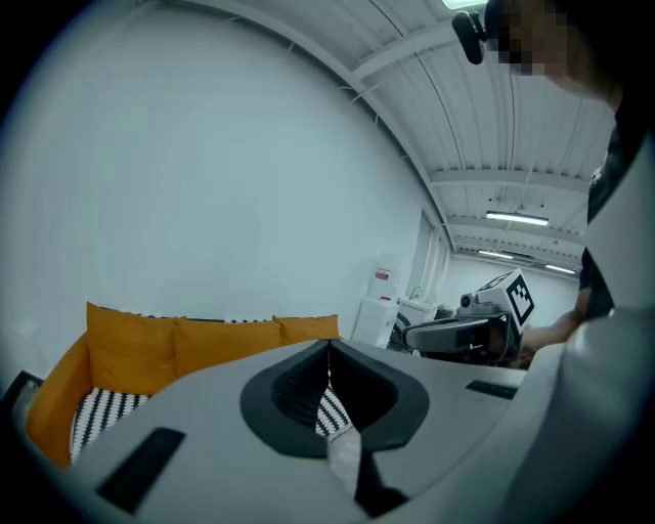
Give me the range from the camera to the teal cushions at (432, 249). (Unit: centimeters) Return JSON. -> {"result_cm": null}
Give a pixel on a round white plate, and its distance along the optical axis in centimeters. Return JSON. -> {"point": null, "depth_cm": null}
Where in the image can you see any cushions? Return JSON. -> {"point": [205, 343]}
From this vantage point, how far off is the point at (315, 210)? (Unit: centimeters) Return JSON. -> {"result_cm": 106.8}
